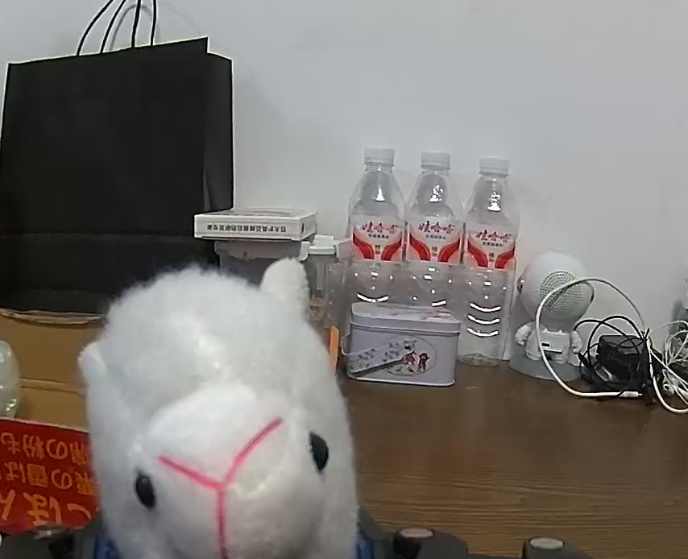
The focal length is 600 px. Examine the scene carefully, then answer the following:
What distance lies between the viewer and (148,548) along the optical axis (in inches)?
3.32

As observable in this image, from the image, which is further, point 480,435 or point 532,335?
point 532,335

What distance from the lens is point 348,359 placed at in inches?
22.35

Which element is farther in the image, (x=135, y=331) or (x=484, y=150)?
(x=484, y=150)

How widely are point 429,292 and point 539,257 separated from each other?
0.13m

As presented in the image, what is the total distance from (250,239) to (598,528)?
372 mm

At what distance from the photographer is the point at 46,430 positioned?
222mm

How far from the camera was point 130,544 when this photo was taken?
0.09 metres

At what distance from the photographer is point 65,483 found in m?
0.23

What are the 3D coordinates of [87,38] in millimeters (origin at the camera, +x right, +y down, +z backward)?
(-308, -318, -667)

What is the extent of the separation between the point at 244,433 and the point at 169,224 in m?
0.53

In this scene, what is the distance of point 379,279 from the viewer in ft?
2.10

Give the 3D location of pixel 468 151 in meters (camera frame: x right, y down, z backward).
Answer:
(0.145, -0.148, -0.669)

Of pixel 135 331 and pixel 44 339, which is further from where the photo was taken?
pixel 44 339

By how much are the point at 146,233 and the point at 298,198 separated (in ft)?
0.61

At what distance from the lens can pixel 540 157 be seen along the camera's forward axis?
0.67m

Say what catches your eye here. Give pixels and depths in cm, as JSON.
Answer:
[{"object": "black paper bag", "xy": [111, 169], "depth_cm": 57.9}, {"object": "wooden table", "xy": [516, 451], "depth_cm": 42.0}, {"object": "alpaca", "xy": [224, 451], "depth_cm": 7.8}]

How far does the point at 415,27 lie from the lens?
65.3cm
